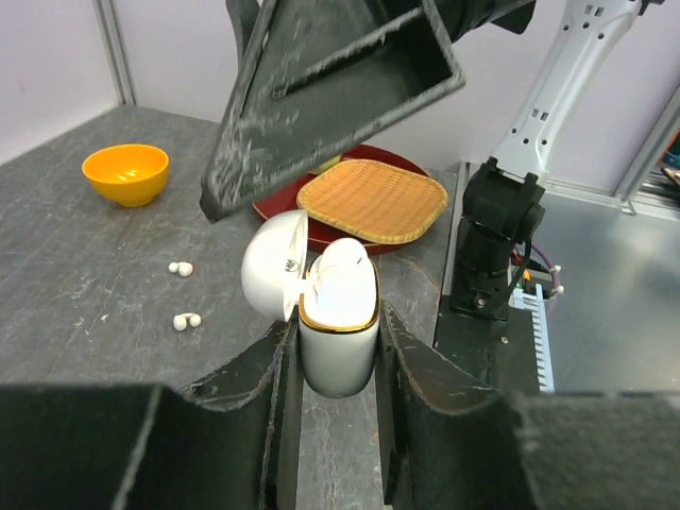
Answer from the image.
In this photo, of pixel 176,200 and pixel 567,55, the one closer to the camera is pixel 567,55.
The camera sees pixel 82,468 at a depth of 3.0 cm.
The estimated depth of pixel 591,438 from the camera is 3.2 cm.
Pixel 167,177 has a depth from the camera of 66.8 cm.
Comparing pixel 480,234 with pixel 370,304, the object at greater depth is pixel 480,234.
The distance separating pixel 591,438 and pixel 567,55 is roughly 48.0 cm.
